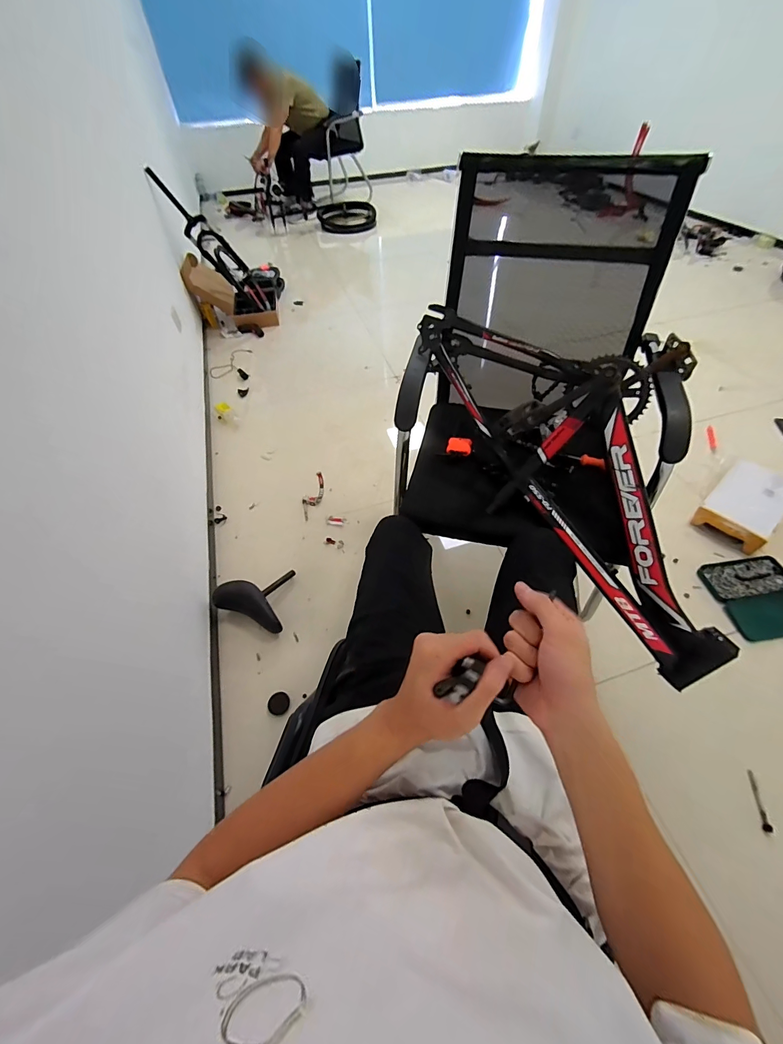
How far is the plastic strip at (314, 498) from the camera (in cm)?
150.5
